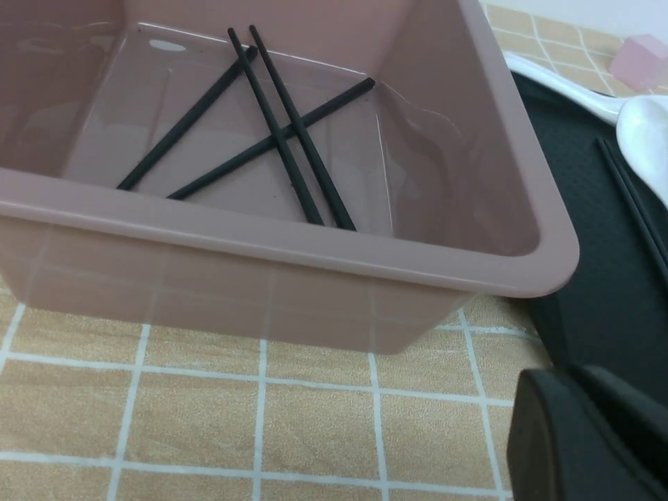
Q1. Is the box at (218, 237) or is the spot at pixel (455, 124) the farther one from the camera? Use a full sentence.
A1. Of the box at (218, 237) and the spot at pixel (455, 124), the more remote from the camera is the spot at pixel (455, 124).

Q2. Is the spot at pixel (632, 51) nearer to the point the photo was taken from than the spot at pixel (136, 176)? (yes/no)
A2. No

Q3. Kindly provide the distance between the spot at pixel (455, 124) and the box at (218, 237). Use a full sentence.
A3. Taking depth into account, the spot at pixel (455, 124) and the box at (218, 237) are 0.176 m apart.

Q4. From this vantage point, how far off is the spot at pixel (360, 129)? Use a full sentence.
A4. The spot at pixel (360, 129) has a depth from the camera of 0.401 m.

Q5. distance from camera to the spot at pixel (639, 23)? Use a full sentence.
A5. The depth at the spot at pixel (639, 23) is 0.632 m.

